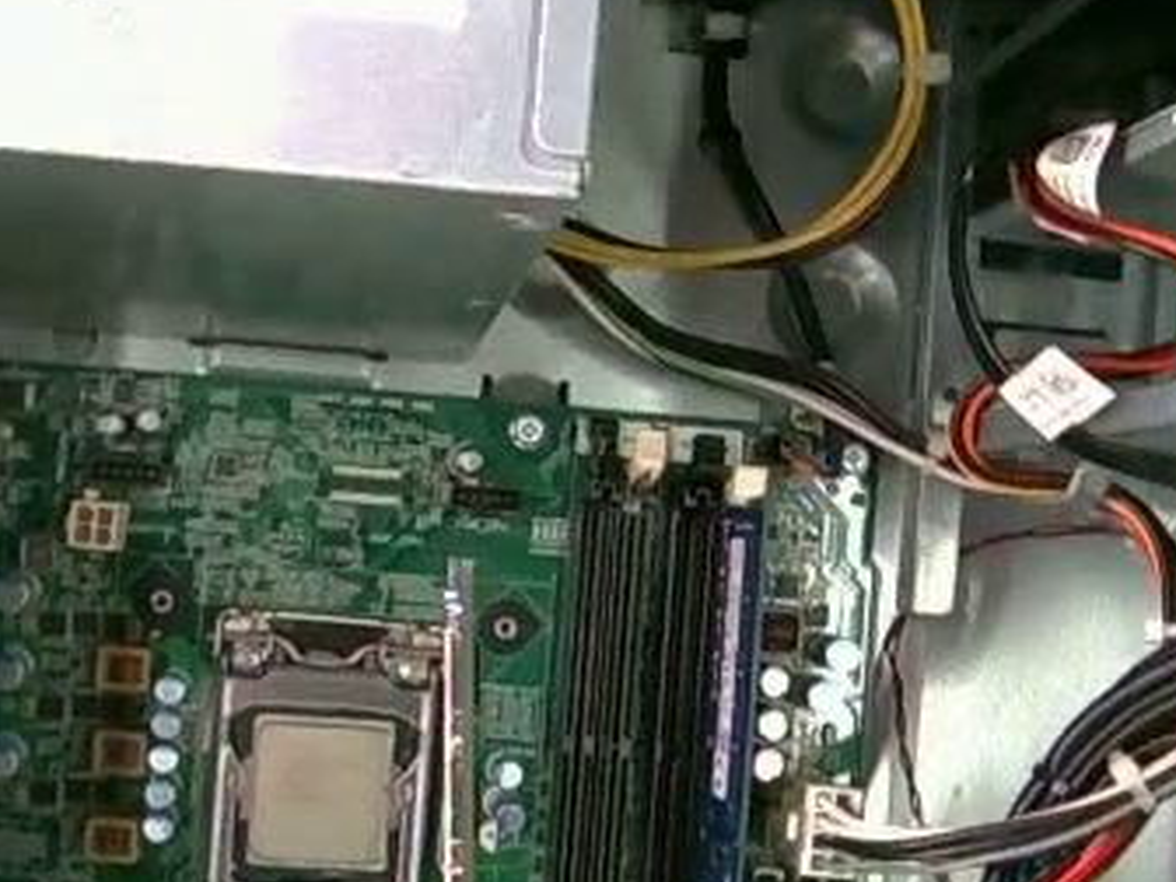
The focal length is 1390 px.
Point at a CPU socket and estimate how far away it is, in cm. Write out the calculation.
Position in the image: (323, 694)
Edges: (216, 767), (433, 782)
Size in pixels = sqrt((433 - 216)^2 + (782 - 767)^2) = 218 px
True size: about 4.6 cm
Depth = focal length * true size / size in pixels = 1390 * 4.6 / 218 = 29.3 cm
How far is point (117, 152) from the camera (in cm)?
16.2
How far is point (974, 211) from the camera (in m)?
0.308
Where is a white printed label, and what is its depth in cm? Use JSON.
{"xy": [1044, 390], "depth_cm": 23.8}
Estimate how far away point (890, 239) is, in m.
0.319
